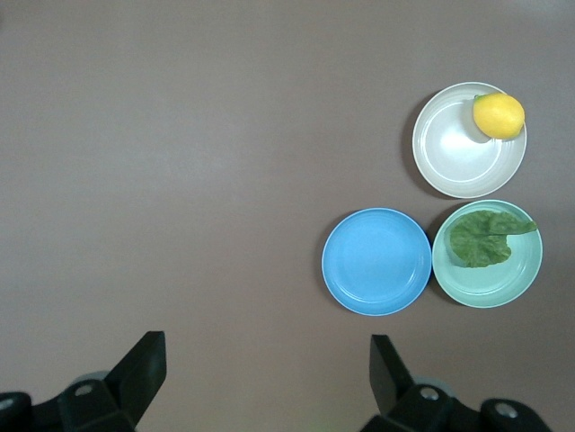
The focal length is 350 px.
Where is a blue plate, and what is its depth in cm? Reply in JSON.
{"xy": [375, 260], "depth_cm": 64.1}
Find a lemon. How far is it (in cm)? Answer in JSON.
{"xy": [498, 112], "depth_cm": 55.9}
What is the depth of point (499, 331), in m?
0.658
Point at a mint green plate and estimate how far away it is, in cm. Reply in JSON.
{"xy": [491, 285], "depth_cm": 64.1}
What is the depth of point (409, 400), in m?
0.103
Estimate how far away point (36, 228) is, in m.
0.649
